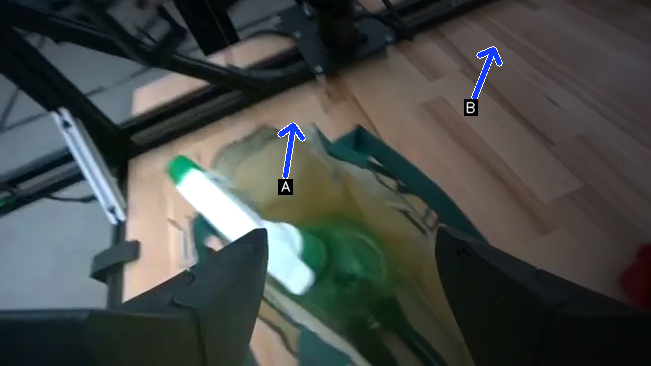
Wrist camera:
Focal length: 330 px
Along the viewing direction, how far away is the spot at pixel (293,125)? Around 443mm.
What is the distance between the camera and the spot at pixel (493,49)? 431mm.
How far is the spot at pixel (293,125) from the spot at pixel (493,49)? Best guess: 283mm.
